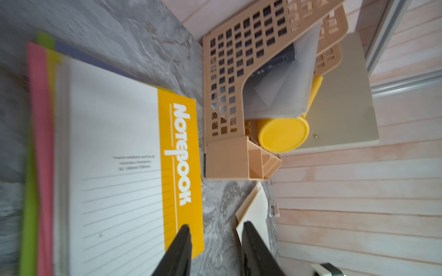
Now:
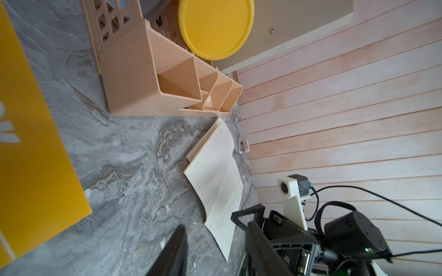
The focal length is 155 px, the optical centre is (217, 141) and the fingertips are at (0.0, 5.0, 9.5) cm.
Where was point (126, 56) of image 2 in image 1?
[228, 150]
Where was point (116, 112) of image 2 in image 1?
[209, 178]
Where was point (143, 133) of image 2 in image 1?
[216, 192]
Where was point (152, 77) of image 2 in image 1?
[246, 169]
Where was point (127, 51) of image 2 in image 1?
[230, 148]
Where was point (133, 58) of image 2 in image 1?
[234, 153]
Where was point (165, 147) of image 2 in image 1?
[225, 204]
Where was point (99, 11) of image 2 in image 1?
[214, 119]
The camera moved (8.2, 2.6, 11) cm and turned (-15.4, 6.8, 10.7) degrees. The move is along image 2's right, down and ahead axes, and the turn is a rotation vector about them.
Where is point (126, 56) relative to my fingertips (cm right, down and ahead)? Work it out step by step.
Match in image 1: (228, 150)
Lens distortion: small
Without the rotation = (228, 150) rotated by (15.4, -6.8, -10.7) degrees = (207, 108)
Disparity in x = 207 - 126 = 81 px
Pixels from centre = 207 - 217 = -10 px
Depth = (focal length * move right - pixels from centre * move ahead) / disparity = (155 * 8.2 - (-10) * 11) / 81 = (1271 - (-110)) / 81 = 1381 / 81 = 17.0 cm
Right of the camera ≈ -9.9 cm
Down from the camera ≈ -8.7 cm
From the fingertips = (right, down, depth) - fingertips = (-9.9, -8.7, 17.0) - (0.0, 5.0, 9.5) = (-9.9, -13.7, 7.5) cm
Is that point where the fingertips would close? no
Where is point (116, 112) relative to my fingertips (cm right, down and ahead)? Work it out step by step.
Match in image 1: (209, 178)
Lens distortion: small
Without the rotation = (209, 178) rotated by (15.4, -6.8, -10.7) degrees = (194, 139)
Disparity in x = 194 - 116 = 78 px
Pixels from centre = 194 - 217 = -23 px
Depth = (focal length * move right - pixels from centre * move ahead) / disparity = (155 * 8.2 - (-23) * 11) / 78 = (1271 - (-253)) / 78 = 1524 / 78 = 19.5 cm
Right of the camera ≈ -12.7 cm
Down from the camera ≈ -3.4 cm
From the fingertips = (right, down, depth) - fingertips = (-12.7, -3.4, 19.5) - (0.0, 5.0, 9.5) = (-12.7, -8.4, 10.0) cm
Is that point where the fingertips would close? no
